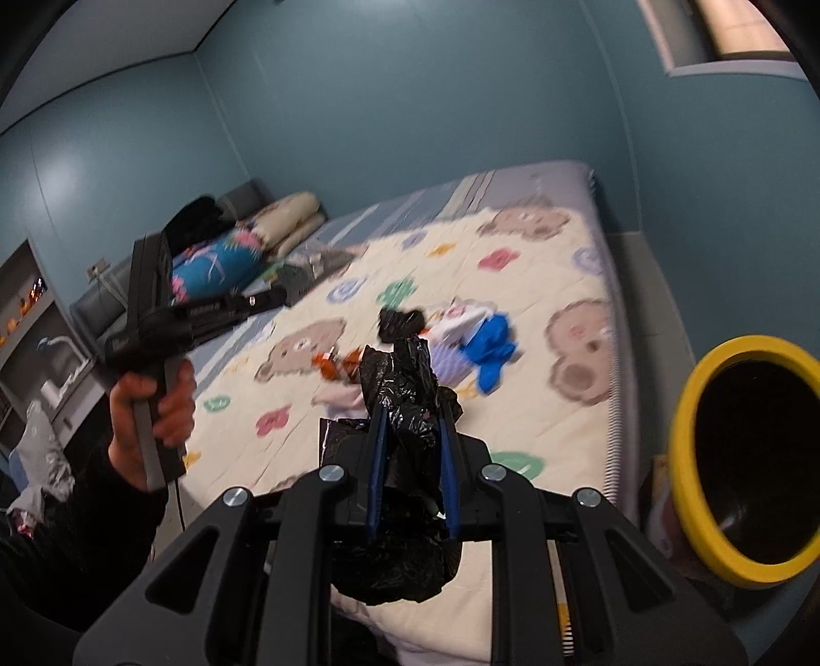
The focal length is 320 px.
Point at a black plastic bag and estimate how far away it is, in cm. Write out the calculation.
Location: (397, 325)
Edges: (379, 325), (424, 326)
Span in pixels = sqrt((424 - 379)^2 + (326 - 325)^2) = 45 px
Physical span: about 7.2 cm
Depth = focal length * physical span / span in pixels = 320 * 7.2 / 45 = 51.2 cm
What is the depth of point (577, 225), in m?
0.604
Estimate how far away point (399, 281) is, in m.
0.713
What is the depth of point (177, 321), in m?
0.189
